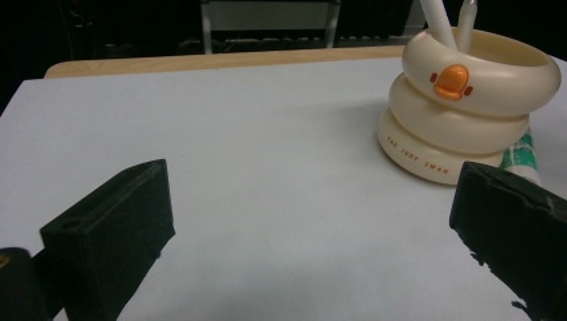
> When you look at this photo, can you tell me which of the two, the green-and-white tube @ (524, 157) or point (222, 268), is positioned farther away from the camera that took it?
The green-and-white tube @ (524, 157) is the farther one.
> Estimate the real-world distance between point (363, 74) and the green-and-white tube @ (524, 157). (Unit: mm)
About 212 mm, straight-line.
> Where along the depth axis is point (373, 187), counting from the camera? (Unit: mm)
About 227 mm.
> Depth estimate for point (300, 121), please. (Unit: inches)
About 11.4 in from the camera.
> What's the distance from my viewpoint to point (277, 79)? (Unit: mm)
Around 355 mm.
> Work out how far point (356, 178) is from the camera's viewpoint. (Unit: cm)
It's about 23.4 cm away.
